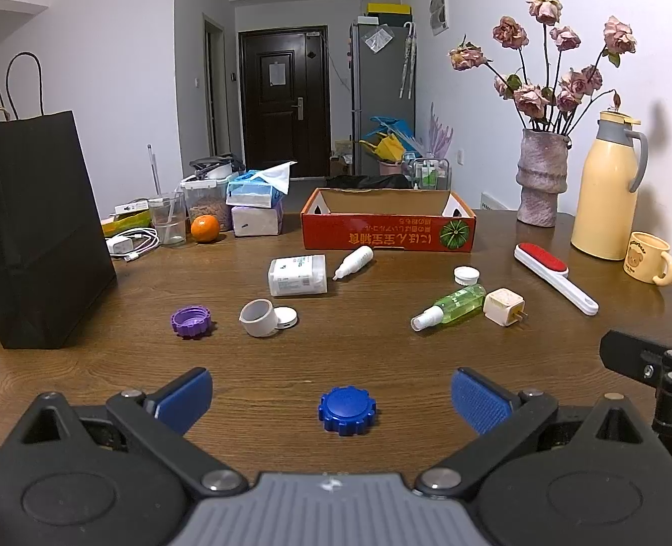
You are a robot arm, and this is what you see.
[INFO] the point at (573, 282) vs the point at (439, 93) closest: point at (573, 282)
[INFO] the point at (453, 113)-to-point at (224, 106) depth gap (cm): 179
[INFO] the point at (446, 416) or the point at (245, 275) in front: point at (446, 416)
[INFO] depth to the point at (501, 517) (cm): 5
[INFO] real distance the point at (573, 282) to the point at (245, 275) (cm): 58
